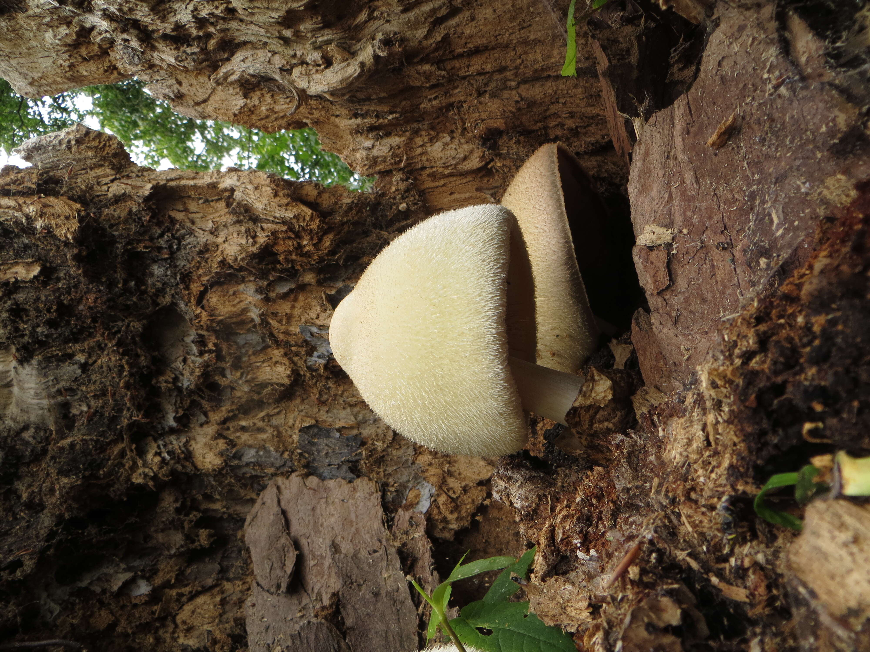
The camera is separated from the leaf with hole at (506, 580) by 160mm.
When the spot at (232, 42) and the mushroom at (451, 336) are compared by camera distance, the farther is the spot at (232, 42).
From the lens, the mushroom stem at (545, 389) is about 173mm away.
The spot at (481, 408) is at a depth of 155mm.
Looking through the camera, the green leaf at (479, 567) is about 154mm away.
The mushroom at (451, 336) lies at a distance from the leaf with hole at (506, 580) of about 68mm.
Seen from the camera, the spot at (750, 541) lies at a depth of 103mm.
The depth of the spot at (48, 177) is 216mm.
